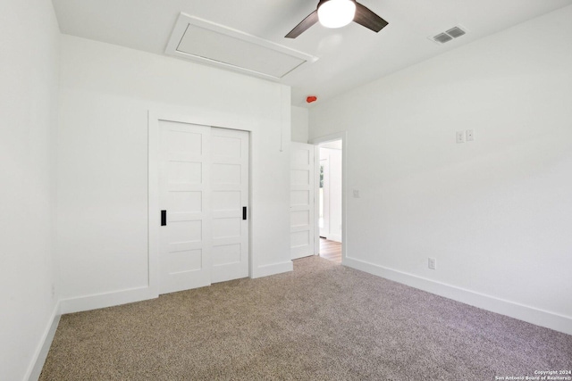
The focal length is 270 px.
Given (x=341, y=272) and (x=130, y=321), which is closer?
(x=130, y=321)

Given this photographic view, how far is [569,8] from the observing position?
7.57 feet

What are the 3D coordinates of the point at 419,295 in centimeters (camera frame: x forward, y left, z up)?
(314, -157, -124)

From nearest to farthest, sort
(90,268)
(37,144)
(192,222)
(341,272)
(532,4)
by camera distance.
(37,144) < (532,4) < (90,268) < (192,222) < (341,272)

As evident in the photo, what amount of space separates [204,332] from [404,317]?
1.88m

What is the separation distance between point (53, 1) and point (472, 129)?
13.5 feet

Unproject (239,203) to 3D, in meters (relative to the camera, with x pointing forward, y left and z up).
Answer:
(3.75, 0.66, -0.19)

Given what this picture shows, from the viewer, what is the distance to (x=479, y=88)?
2844 millimetres

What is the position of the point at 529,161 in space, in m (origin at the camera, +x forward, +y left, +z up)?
(2.53, -2.30, 0.27)

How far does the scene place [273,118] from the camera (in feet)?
13.0

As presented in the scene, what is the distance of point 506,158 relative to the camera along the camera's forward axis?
267 cm

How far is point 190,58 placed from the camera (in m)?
3.18

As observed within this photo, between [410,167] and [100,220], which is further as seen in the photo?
[410,167]

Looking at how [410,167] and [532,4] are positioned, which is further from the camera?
[410,167]

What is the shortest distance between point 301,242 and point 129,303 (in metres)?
2.78

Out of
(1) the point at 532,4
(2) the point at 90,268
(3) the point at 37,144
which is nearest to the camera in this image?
(3) the point at 37,144

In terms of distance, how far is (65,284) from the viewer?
8.80 feet

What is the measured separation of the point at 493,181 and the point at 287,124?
2.66 metres

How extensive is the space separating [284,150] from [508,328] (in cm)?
319

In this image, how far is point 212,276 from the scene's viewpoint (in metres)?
3.53

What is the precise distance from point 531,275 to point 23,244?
3.99 meters

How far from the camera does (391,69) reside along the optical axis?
3533 mm

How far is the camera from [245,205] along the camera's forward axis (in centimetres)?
379
